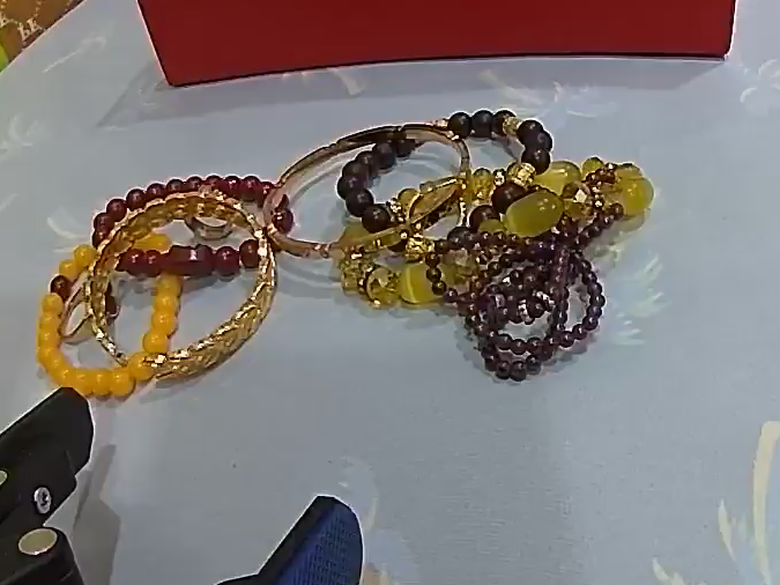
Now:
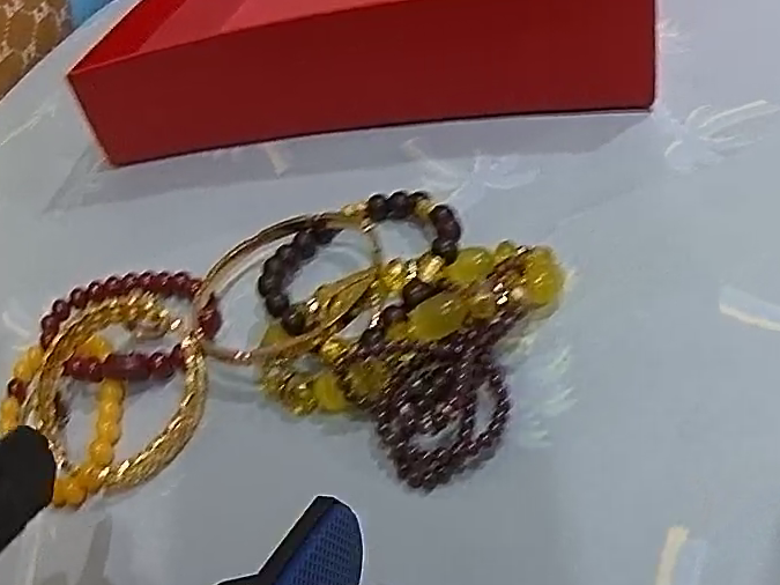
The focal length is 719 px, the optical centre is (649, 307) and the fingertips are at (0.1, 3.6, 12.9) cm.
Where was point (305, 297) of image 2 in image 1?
[387, 199]
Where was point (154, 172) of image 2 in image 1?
[217, 92]
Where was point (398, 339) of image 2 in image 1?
[492, 232]
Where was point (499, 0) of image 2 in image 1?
out of view
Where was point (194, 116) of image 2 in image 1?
[262, 39]
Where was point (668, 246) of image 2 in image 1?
[749, 175]
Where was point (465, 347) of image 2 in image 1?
[558, 246]
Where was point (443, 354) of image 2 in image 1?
[535, 252]
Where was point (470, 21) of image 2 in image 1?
out of view
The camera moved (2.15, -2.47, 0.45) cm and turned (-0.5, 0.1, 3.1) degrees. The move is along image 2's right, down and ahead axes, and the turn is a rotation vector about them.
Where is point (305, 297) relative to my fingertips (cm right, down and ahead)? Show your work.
Same point in image 1: (387, 199)
Lens distortion: large, but it mostly cancels out here
Corrected for the turn = (387, 199) rotated by (0.5, -0.1, -3.1) degrees = (380, 207)
Disparity in y = 207 - 297 = -90 px
Pixels from centre = 207 - 307 = -100 px
Depth = (focal length × move down - pixels from centre × move ahead) / disparity = (719 × (-2.47) - (-100) × 0.45) / (-90) = (-1775.93 - (-45)) / (-90) = -1730.93 / (-90) = 19.2 cm
Right of the camera ≈ -10.0 cm
Down from the camera ≈ -0.3 cm
Offset = (right, down, depth) - fingertips = (-10.0, -0.3, 19.2) - (0.1, 3.6, 12.9) = (-10.1, -3.9, 6.3) cm
Would closing now pinch that exact spot? no
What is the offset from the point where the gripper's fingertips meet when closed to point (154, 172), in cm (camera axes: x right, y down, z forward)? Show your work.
Same point in image 1: (217, 92)
Lens distortion: too large to triangulate
Depth by eye ≈ 23.9 cm
Right of the camera ≈ -20.3 cm
Down from the camera ≈ -5.5 cm
Offset = (right, down, depth) - fingertips = (-20.3, -5.5, 23.9) - (0.1, 3.6, 12.9) = (-20.4, -9.1, 11.0) cm
Would closing now pinch that exact spot? no
